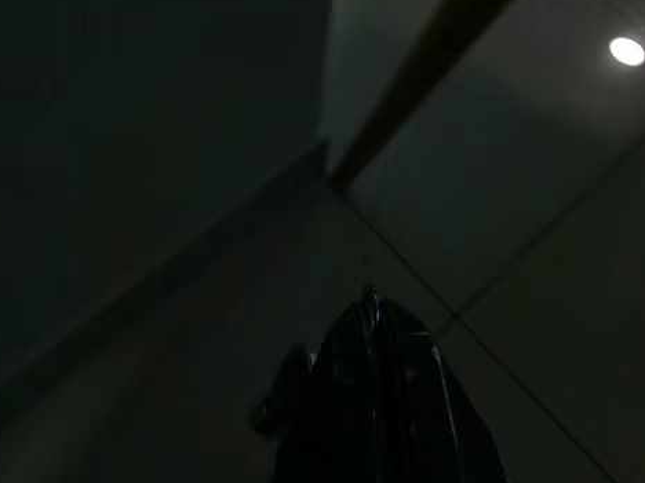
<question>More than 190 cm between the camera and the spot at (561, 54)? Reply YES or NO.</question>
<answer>NO</answer>
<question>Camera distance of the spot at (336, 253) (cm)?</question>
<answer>75.0 cm</answer>
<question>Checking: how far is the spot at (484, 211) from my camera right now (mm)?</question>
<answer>774 mm</answer>
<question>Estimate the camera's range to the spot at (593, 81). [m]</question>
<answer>0.852 m</answer>
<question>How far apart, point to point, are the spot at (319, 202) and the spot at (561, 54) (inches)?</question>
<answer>18.3 in</answer>
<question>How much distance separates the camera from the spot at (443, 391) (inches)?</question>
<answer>3.2 in</answer>
